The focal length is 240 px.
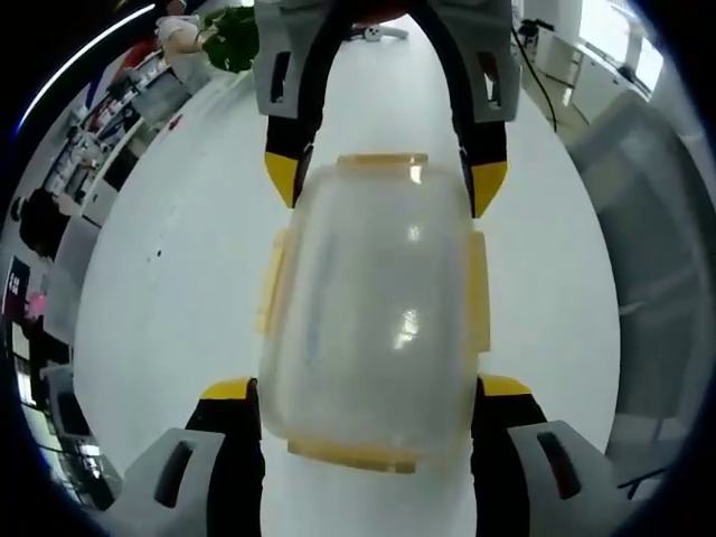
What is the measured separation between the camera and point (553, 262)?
0.17 meters

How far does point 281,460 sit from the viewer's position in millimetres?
145

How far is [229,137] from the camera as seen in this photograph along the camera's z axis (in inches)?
13.39

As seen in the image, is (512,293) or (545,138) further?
(545,138)

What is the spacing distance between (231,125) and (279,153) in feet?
1.34

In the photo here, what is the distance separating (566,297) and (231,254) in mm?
341

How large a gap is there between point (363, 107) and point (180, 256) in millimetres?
334

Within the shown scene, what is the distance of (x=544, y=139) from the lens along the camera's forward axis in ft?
0.74

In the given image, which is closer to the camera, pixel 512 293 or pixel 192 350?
pixel 512 293

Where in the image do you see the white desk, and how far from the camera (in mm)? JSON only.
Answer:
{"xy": [168, 290], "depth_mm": 233}

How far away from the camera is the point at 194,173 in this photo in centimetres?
32.0

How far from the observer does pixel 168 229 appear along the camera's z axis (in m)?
0.28

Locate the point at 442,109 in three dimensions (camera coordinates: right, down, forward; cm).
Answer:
(11.3, -23.1, 27.1)

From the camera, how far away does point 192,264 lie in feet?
0.78

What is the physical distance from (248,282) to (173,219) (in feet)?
0.73

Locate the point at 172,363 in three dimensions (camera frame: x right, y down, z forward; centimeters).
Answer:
(-22.4, 10.9, 19.5)

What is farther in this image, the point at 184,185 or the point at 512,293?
the point at 184,185

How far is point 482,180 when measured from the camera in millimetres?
109
